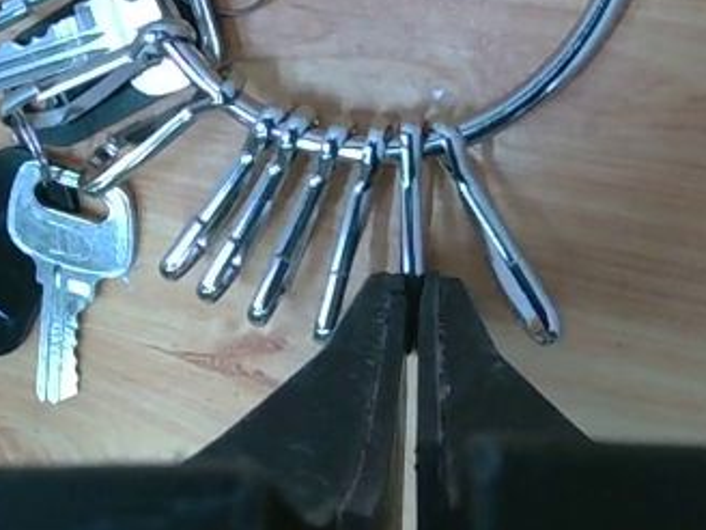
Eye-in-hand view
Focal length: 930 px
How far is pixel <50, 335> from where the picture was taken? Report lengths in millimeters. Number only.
187
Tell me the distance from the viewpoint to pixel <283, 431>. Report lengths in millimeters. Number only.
87
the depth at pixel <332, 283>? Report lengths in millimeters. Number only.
155
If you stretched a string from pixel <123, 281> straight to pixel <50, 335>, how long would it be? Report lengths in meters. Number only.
0.022
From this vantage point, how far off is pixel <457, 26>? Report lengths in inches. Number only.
5.3
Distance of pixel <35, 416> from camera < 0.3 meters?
Yep
